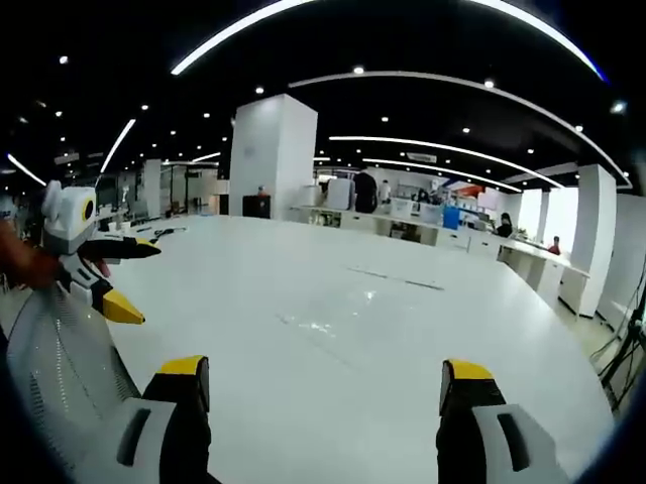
line length the surface at (474, 117) to the surface at (368, 359) (metres) = 4.436
line length the surface at (210, 349) to the surface at (266, 295) (metres) = 0.186
line length the surface at (402, 296) to the surface at (171, 138) (metres) = 6.314
the surface at (210, 349) range from camera (metres) = 0.251
estimated depth of the surface at (266, 295) (metres) = 0.425
the surface at (171, 138) minus the surface at (402, 296) depth (metres) = 3.372
farther from camera (the surface at (290, 440) vs the surface at (474, 117)) = surface at (474, 117)
